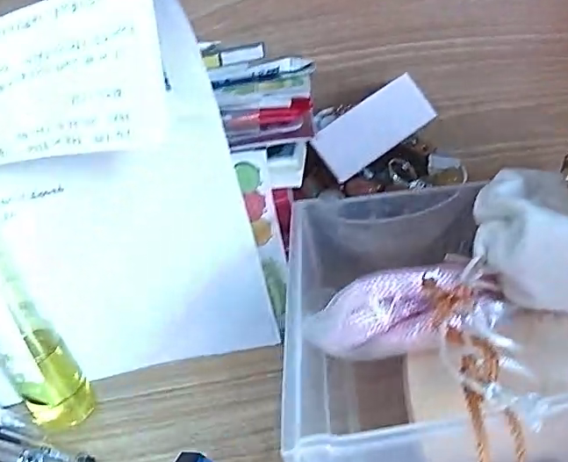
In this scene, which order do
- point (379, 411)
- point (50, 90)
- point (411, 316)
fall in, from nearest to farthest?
point (411, 316) < point (50, 90) < point (379, 411)

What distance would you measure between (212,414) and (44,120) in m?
0.167

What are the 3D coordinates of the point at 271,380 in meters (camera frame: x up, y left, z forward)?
(-0.080, 0.008, 0.284)

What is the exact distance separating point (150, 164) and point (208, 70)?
0.259ft

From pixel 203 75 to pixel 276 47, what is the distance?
0.477 ft

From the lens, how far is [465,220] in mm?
282

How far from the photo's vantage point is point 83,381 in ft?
0.974

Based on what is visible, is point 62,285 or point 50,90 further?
point 62,285

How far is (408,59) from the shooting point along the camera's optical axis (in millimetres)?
364

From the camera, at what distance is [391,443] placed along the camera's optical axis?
0.474 feet

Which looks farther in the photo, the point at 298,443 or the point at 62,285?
the point at 62,285

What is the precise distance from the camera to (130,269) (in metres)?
0.287

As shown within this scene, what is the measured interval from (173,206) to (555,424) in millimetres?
201

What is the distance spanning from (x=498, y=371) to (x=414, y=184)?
170 mm

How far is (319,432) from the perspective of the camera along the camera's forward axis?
0.554 feet

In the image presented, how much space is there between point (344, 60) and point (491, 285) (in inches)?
9.07

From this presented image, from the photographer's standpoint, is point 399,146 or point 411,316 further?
point 399,146

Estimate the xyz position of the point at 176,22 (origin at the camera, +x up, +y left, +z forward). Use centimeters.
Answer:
(8.6, 4.7, 20.9)

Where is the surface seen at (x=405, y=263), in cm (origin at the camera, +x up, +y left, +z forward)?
(-1.8, -6.9, 30.1)

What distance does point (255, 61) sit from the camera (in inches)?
11.99

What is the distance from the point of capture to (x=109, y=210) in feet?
0.890

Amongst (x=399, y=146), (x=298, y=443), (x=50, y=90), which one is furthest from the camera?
(x=399, y=146)

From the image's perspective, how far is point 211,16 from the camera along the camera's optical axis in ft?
1.145
